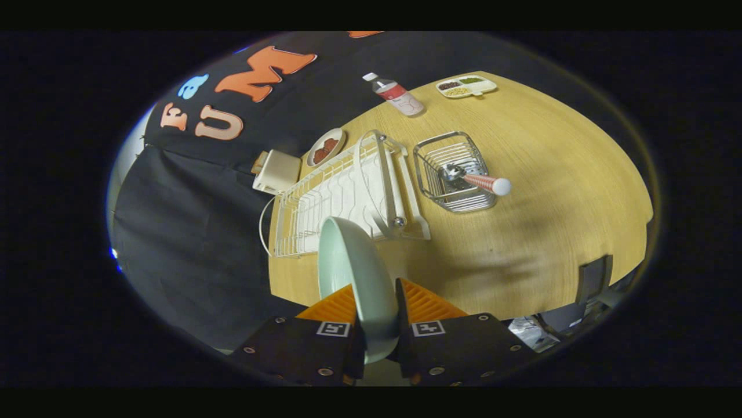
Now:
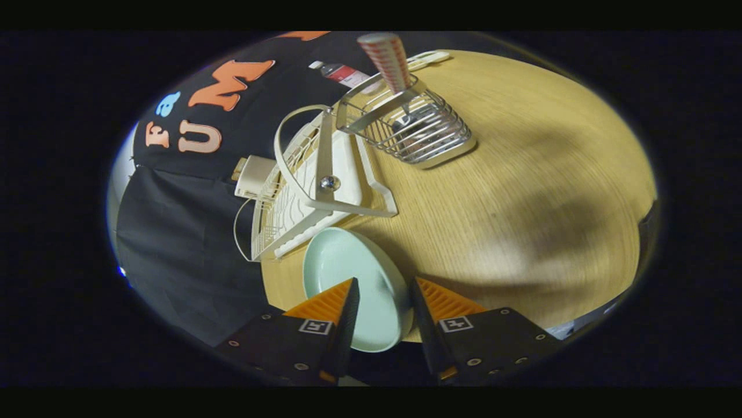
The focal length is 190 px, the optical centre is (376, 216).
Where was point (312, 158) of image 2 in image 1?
[348, 171]
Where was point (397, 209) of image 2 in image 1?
[431, 237]
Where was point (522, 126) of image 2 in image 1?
[524, 199]
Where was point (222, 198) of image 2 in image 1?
[231, 185]
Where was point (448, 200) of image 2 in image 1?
[467, 237]
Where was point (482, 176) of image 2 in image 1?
[490, 227]
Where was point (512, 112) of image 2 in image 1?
[522, 186]
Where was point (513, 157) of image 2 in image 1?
[512, 219]
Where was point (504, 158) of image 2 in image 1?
[506, 218]
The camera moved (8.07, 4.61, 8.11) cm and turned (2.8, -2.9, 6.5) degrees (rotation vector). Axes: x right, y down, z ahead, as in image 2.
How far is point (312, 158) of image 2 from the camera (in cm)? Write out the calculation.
In image 1: (348, 171)
Lens distortion: too large to triangulate
Depth: about 38.8 cm
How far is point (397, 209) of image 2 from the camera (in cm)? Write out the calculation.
In image 1: (431, 237)
Lens distortion: small
Corrected for the turn = (431, 237) rotated by (-2.8, 2.9, -6.5) degrees = (445, 240)
Disparity in x = 445 - 397 = 48 px
Pixels from centre = 445 - 376 = 69 px
Depth = (focal length * move right - pixels from centre * move ahead) / disparity = (190 * 8.07 - 69 * 8.11) / 48 = (1533.3 - 559.59) / 48 = 973.71 / 48 = 20.3 cm
